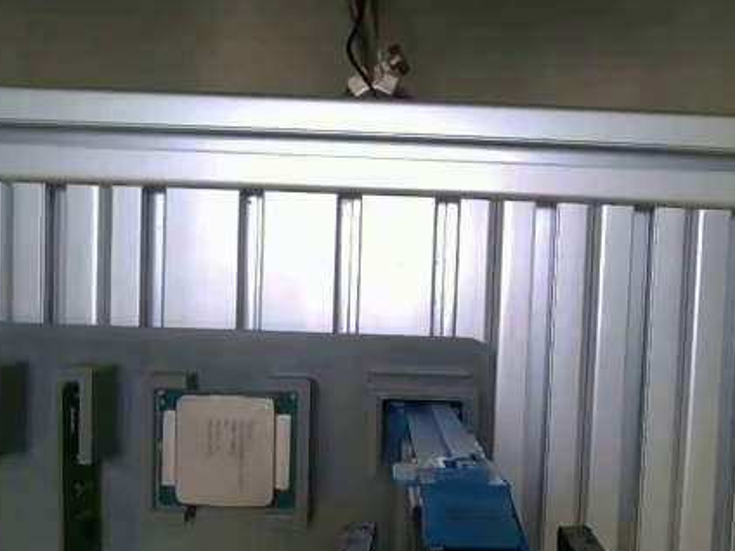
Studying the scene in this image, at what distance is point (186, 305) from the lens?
0.919 ft

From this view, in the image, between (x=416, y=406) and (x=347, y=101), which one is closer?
(x=416, y=406)

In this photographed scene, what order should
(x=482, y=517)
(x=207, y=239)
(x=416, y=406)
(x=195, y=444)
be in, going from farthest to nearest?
(x=207, y=239) → (x=195, y=444) → (x=416, y=406) → (x=482, y=517)

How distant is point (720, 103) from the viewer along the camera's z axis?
3.581ft

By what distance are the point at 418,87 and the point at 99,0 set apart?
0.525 metres

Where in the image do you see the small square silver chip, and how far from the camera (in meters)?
(226, 447), 0.257 meters

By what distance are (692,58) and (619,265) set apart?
0.990 meters

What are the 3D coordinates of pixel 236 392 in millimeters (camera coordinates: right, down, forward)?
(-50, 46, 266)

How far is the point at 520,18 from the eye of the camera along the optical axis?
1.114m

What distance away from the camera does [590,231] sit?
10.83 inches

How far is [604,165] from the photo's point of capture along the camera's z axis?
276mm

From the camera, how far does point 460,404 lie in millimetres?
239

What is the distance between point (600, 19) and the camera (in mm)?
1108

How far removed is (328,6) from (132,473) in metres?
1.000

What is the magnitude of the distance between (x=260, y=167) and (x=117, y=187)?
58 millimetres

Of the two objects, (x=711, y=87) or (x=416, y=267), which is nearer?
(x=416, y=267)

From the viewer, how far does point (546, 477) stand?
0.883ft

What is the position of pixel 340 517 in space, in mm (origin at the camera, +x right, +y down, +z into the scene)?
(-11, 97, 267)
